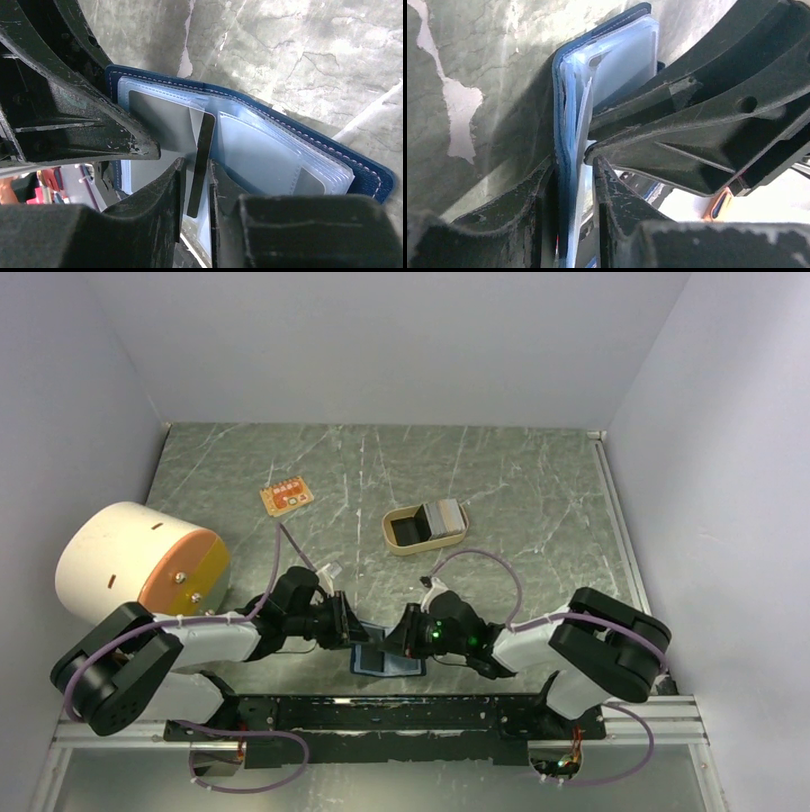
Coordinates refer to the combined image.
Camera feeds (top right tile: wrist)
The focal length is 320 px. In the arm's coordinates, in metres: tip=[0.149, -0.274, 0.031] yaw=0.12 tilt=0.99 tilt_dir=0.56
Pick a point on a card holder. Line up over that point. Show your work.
Card holder: at (614, 59)
Going straight down, the gripper lands at: (534, 139)
Error right in the picture ≈ 0.049 m
Error up in the picture ≈ 0.031 m
Picture right, in the arm's axes = (cos(yaw), sin(yaw)) = (cos(0.12), sin(0.12)) = (0.993, 0.120)
Picture up, in the arm's axes = (-sin(yaw), cos(yaw)) = (-0.120, 0.993)
Move = error right × picture right + error up × picture up = 0.049 × (0.993, 0.120) + 0.031 × (-0.120, 0.993) = (0.045, 0.037) m
Target = tip + move = (0.149, -0.274) + (0.045, 0.037) = (0.194, -0.237) m
Length of the move = √(0.045² + 0.037²) = 0.058 m
Lined up already (within 0.02 m)? 0.058 ≥ 0.02, so no
